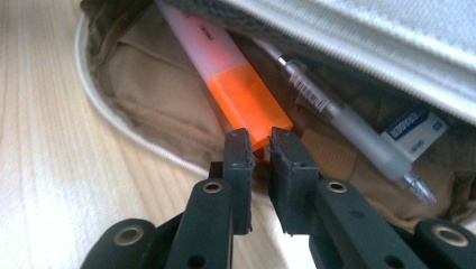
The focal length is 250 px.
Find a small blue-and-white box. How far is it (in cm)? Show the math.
Location: (411, 131)
Endpoints: (402, 117), (429, 145)
Size in pixels = sqrt((429 - 402)^2 + (145 - 117)^2) = 39 px
Physical size ≈ 1.8 cm
Distance = focal length * physical size / size in pixels = 250 * 1.8 / 39 = 11.5 cm
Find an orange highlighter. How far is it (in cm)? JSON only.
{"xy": [236, 84], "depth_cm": 10.6}
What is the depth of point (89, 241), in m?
0.11
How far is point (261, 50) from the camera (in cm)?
14.5
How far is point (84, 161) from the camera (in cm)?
12.1
